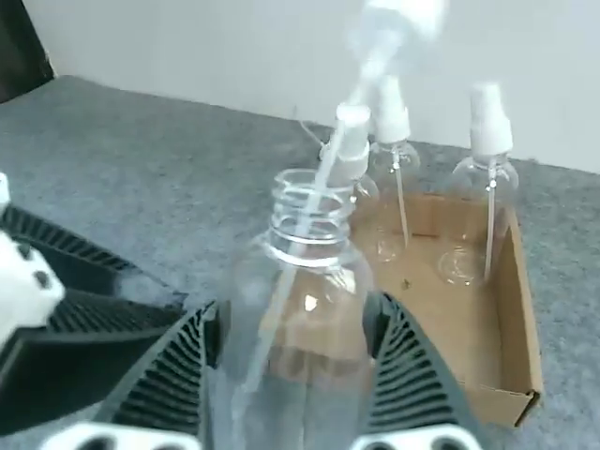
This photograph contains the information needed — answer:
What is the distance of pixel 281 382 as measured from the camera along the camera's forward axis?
0.10 m

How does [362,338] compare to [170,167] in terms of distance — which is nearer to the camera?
[362,338]

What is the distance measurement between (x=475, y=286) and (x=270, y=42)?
346 mm

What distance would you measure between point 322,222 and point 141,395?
0.05 meters

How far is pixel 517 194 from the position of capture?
389 millimetres

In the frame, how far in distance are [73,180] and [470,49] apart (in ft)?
1.37

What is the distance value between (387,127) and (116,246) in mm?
252

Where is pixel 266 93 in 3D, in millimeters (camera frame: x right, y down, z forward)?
(-54, -163, 521)

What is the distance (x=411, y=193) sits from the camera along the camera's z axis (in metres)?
0.33

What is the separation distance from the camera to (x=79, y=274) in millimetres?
142

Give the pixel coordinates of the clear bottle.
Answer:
[300,280]

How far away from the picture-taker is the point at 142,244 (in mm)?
367

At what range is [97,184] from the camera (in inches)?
17.35

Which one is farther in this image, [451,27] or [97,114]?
[97,114]

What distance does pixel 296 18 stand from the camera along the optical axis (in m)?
0.45

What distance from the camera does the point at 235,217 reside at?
0.39 metres

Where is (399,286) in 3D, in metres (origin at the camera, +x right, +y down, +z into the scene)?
(0.066, 0.045, 0.313)

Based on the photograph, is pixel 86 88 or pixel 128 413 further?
pixel 86 88
